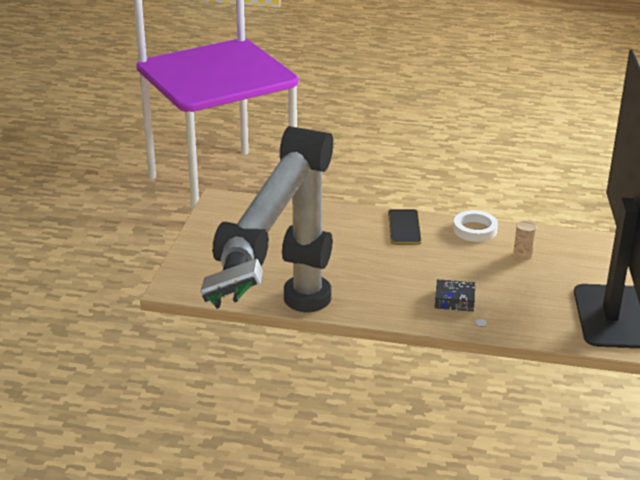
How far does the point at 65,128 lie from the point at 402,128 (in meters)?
1.33

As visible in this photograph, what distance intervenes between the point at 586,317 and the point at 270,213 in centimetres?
72.6

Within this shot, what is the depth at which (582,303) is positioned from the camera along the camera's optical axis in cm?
246.8

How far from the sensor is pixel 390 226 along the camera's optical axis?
8.969ft

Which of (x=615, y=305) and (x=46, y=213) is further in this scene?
(x=46, y=213)

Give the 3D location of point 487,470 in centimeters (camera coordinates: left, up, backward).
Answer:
(-42.7, -58.7, -290.1)

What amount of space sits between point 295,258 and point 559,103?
2.62 metres

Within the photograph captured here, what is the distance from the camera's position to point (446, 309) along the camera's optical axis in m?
2.46

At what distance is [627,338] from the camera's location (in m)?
2.36

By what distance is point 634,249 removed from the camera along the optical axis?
7.535ft

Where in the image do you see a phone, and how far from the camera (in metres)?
(404, 227), 2.730 metres

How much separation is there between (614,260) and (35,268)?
6.593 feet

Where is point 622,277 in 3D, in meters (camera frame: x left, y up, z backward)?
(-0.626, -0.078, -2.356)

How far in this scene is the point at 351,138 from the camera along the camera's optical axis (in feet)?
14.57

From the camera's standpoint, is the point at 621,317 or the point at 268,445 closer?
the point at 621,317

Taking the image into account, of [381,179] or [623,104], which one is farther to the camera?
[381,179]

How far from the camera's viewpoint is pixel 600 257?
103.92 inches

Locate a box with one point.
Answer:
(455,295)

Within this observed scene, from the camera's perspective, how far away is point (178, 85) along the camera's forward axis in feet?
12.33
